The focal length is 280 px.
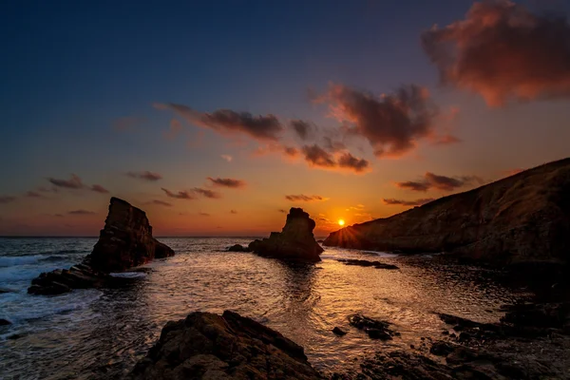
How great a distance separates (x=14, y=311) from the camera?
2097 cm

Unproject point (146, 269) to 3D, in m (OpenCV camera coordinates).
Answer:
(-22.43, 12.87, 46.22)

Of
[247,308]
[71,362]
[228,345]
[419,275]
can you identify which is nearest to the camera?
[228,345]

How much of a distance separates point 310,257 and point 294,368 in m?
59.3

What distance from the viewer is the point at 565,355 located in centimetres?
1258

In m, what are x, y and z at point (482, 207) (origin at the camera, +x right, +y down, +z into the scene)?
(50.30, 4.48, 72.69)

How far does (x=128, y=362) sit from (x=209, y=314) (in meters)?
5.36

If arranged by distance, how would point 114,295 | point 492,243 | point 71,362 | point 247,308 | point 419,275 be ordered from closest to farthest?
point 71,362 < point 247,308 < point 114,295 < point 419,275 < point 492,243

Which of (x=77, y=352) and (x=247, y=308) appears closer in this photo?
(x=77, y=352)

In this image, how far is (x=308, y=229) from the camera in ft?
240

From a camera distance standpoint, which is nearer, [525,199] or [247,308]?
[247,308]

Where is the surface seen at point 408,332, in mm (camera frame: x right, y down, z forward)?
(7249, 8304, 16656)

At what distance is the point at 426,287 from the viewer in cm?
3103

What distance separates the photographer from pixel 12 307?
22.1 meters

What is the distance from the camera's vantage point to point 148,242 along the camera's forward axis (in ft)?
196

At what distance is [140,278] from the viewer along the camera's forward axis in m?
36.3

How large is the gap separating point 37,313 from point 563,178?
74361 mm

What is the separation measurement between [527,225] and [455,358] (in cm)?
4586

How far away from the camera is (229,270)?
47.1 metres

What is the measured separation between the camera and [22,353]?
44.4ft

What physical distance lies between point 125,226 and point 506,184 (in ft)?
275

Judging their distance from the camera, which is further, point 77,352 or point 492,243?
point 492,243

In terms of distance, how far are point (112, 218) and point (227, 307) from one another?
3330 cm
